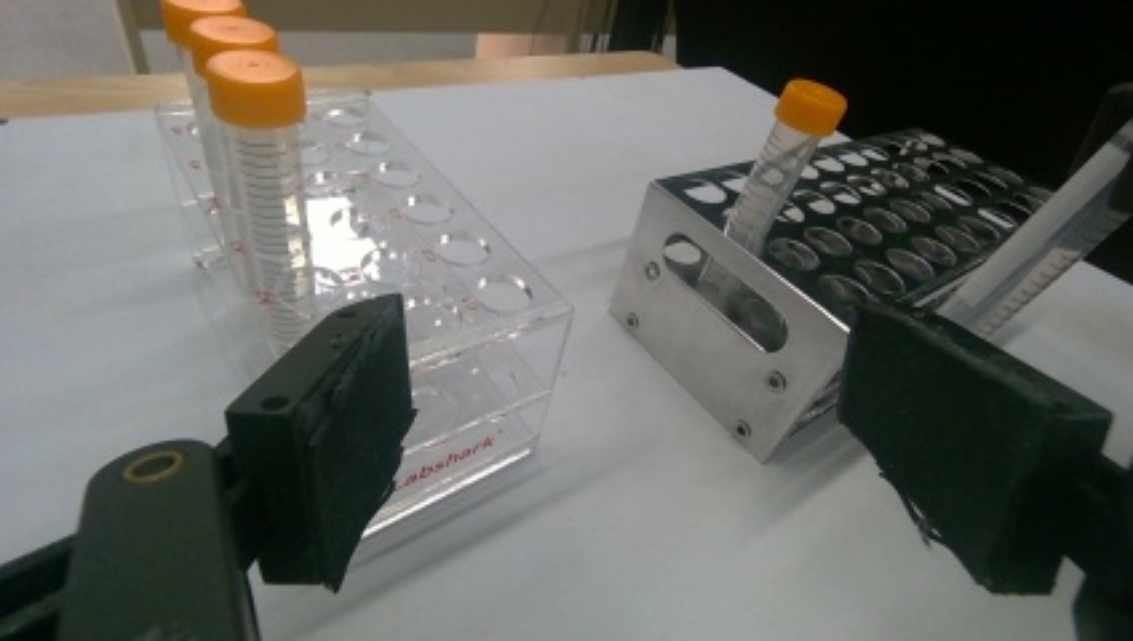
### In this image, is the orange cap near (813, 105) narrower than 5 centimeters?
Yes

